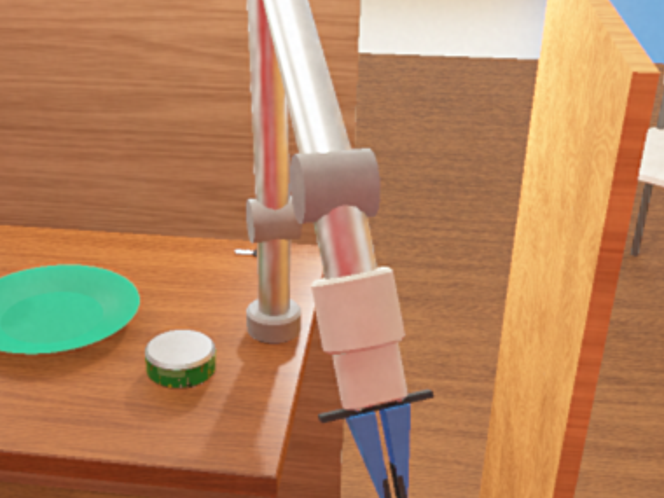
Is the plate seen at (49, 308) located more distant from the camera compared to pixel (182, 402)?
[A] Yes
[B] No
A
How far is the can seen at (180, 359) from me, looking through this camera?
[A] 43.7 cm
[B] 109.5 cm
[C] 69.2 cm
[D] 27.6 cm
B
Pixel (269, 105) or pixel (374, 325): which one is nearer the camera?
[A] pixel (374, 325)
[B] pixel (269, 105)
A
